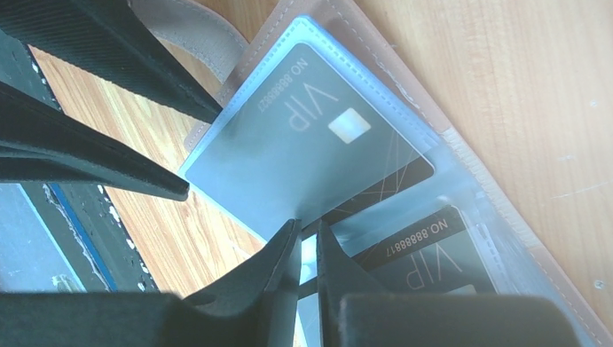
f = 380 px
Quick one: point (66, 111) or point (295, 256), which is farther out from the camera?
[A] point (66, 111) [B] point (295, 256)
A
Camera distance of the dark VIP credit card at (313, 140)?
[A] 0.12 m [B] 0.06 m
A
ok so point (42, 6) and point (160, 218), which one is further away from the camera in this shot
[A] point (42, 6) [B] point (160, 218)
B
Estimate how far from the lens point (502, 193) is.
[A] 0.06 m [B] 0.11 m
B
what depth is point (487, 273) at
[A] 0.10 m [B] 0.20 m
A
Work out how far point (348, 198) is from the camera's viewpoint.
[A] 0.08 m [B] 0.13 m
B
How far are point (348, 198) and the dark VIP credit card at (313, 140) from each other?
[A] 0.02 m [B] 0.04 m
A
